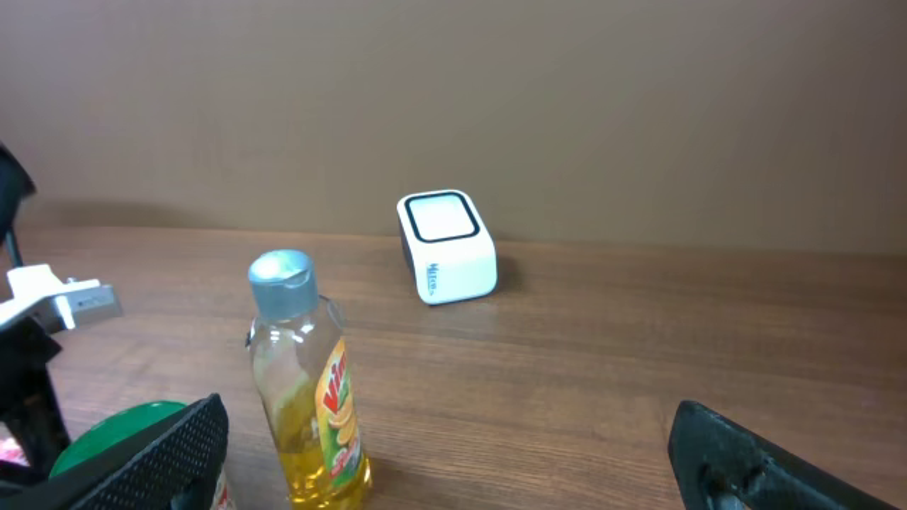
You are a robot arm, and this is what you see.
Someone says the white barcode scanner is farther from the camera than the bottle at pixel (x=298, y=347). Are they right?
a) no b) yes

b)

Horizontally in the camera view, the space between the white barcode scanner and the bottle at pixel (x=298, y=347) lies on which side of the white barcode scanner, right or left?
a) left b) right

a)

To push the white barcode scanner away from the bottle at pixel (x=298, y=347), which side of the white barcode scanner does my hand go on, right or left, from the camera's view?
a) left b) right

a)

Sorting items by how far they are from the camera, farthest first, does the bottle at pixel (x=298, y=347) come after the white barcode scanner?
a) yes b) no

a)

